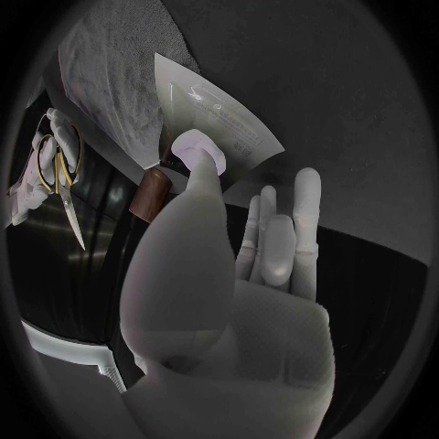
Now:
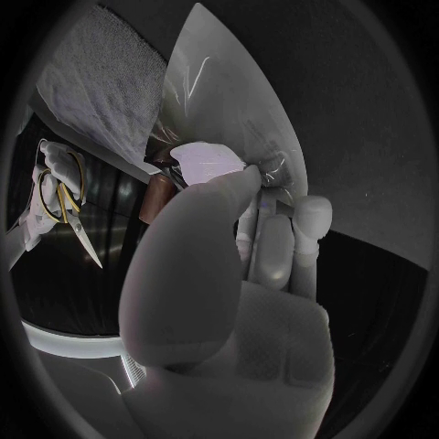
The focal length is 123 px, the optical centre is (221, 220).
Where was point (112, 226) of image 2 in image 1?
[98, 230]
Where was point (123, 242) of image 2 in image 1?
[108, 249]
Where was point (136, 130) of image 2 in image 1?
[143, 109]
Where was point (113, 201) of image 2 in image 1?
[103, 202]
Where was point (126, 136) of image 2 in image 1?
[131, 117]
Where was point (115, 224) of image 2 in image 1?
[102, 229]
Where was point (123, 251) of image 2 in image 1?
[107, 257]
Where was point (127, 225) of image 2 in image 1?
[113, 232]
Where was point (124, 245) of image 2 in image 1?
[109, 252]
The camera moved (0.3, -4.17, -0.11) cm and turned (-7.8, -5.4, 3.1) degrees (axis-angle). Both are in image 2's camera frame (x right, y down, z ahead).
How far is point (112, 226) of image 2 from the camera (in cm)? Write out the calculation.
In image 1: (98, 230)
Lens distortion: too large to triangulate
Depth: about 88.0 cm
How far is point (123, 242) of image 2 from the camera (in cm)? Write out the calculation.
In image 1: (108, 249)
Lens distortion: too large to triangulate
Depth: about 103.4 cm
